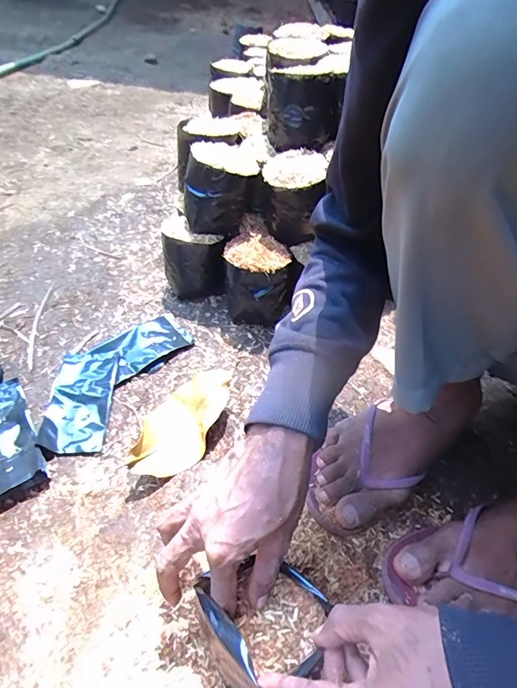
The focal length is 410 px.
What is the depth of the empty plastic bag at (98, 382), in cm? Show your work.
Endpoints: (165, 315), (48, 451)
True size ≈ 24.4 cm
Size in the image = √((165 - 48)² + (451 - 315)²) = 179 px
Depth = focal length × true size / size in the image = 410 × 24.4 / 179 = 55.9 cm
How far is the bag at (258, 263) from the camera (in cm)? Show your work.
Endpoints: (258, 215), (258, 325)
True size ≈ 16.9 cm
Size in the image = 325 - 215 = 110 px
Depth = focal length × true size / size in the image = 410 × 16.9 / 110 = 63.0 cm
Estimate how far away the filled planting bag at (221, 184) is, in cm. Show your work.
Endpoints: (224, 142), (224, 237)
True size ≈ 13.9 cm
Size in the image = 237 - 142 = 95 px
Depth = focal length × true size / size in the image = 410 × 13.9 / 95 = 60.0 cm
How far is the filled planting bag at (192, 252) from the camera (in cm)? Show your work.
Endpoints: (182, 215), (182, 300)
True size ≈ 13.3 cm
Size in the image = 300 - 215 = 85 px
Depth = focal length × true size / size in the image = 410 × 13.3 / 85 = 64.2 cm
